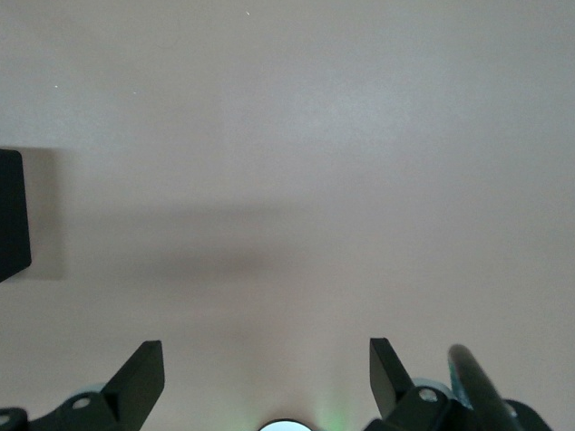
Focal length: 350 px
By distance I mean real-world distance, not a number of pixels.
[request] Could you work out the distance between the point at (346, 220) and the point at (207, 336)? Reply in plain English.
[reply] Roughly 36 cm.
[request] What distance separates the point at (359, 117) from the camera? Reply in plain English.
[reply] Depth: 61 cm.
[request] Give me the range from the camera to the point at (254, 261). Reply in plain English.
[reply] 67 cm or so.
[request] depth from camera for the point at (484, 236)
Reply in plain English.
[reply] 64 cm or so.
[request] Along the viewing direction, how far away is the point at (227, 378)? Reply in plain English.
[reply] The camera is 71 cm from the point at (227, 378).
